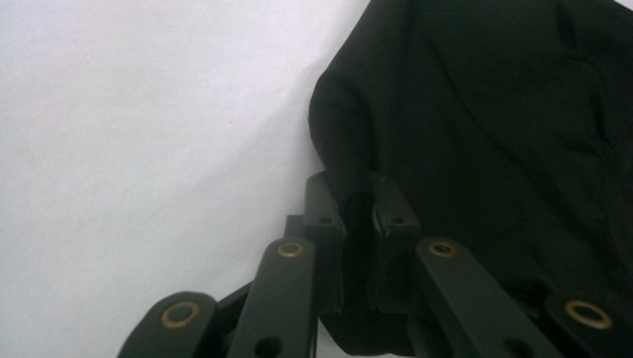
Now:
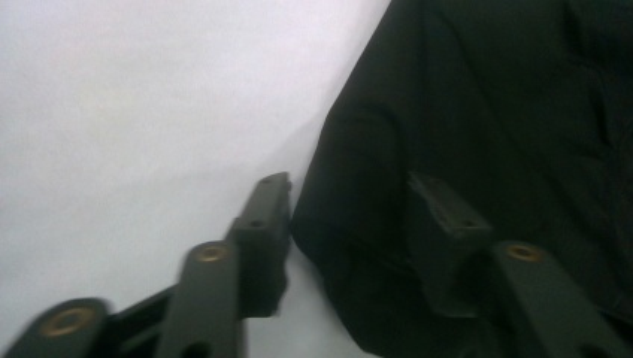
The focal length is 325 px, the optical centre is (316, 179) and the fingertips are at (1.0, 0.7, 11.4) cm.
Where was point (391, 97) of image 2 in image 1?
[371, 88]
